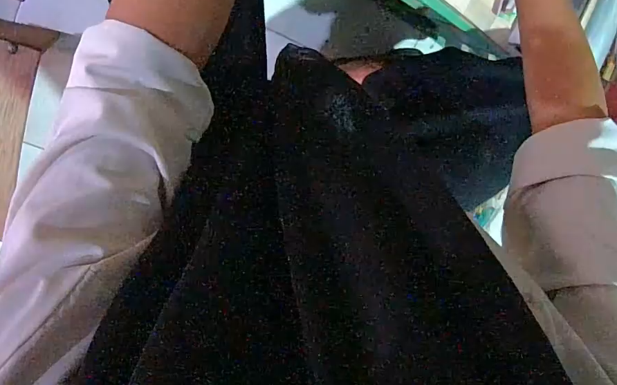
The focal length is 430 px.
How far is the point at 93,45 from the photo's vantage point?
0.235 metres

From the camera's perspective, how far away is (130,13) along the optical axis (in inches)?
9.25

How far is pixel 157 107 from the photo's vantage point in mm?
236

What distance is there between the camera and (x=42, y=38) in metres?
0.562

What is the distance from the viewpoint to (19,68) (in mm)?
543

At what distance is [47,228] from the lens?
17.6cm

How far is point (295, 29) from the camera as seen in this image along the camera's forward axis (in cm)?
79.8

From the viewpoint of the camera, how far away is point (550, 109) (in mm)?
315

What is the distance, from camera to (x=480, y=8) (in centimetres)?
56.0
